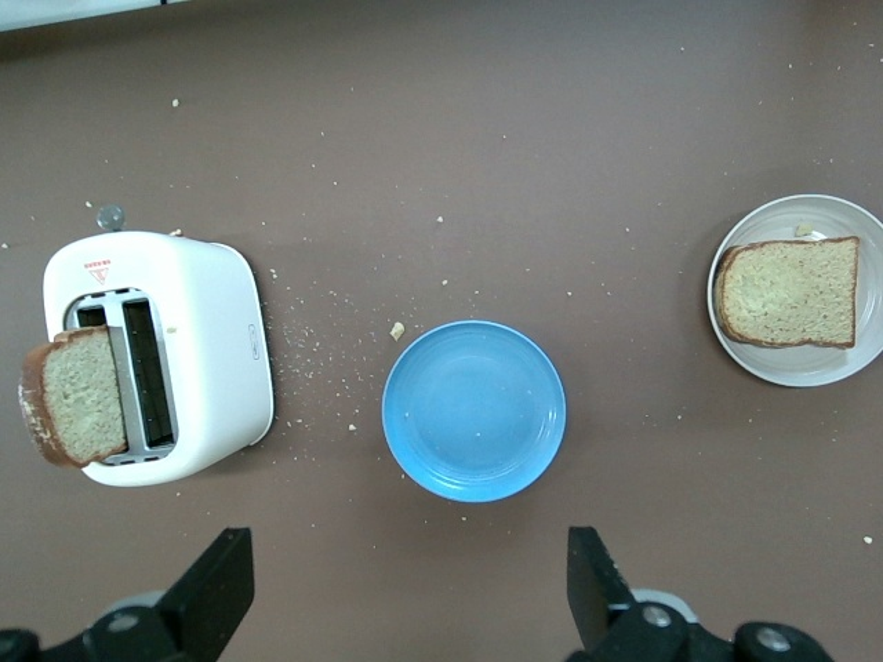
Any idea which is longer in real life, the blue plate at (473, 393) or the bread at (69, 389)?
The blue plate.
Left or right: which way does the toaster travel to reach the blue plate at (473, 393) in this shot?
Right.
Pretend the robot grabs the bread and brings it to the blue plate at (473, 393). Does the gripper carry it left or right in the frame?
Right.
